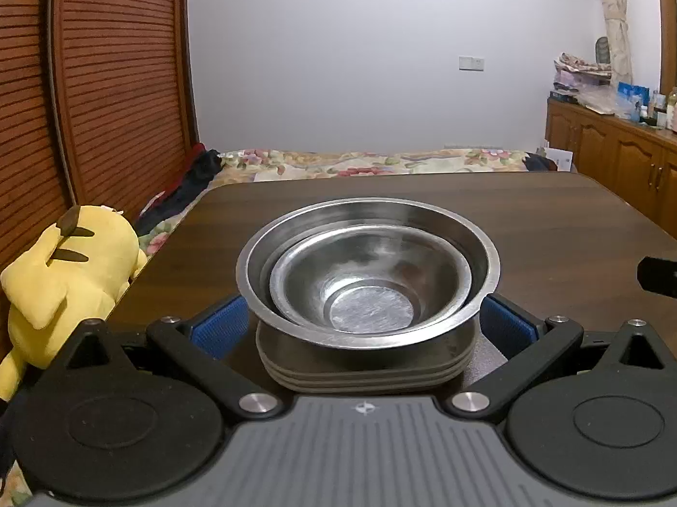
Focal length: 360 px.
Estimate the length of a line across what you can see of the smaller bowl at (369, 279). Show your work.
True size ≈ 13.1 cm
Edges: (270, 279), (471, 279)
Size in pixels = 471 − 270 = 201 px
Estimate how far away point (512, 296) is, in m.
0.291
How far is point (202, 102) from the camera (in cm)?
206.5
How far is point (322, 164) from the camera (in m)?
1.468
